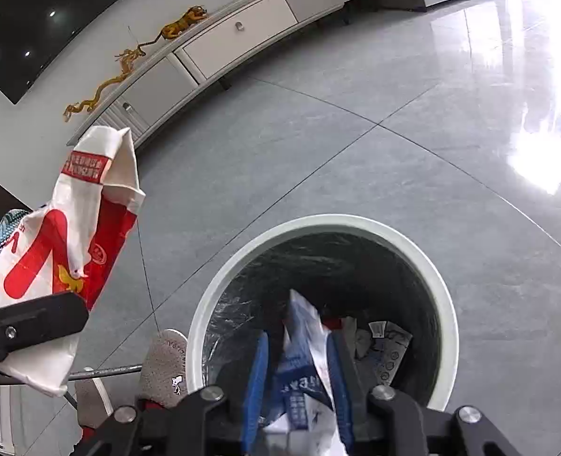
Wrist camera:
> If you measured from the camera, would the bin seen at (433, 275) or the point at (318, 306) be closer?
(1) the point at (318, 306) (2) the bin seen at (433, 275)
2
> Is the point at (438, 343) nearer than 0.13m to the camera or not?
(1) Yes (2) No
2
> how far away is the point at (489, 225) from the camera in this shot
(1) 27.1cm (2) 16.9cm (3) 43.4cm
3
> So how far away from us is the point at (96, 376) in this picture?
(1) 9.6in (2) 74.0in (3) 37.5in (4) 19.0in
4
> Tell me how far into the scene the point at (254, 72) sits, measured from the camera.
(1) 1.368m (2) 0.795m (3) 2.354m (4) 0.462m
1
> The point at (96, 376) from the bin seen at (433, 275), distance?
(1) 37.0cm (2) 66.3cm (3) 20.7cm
2
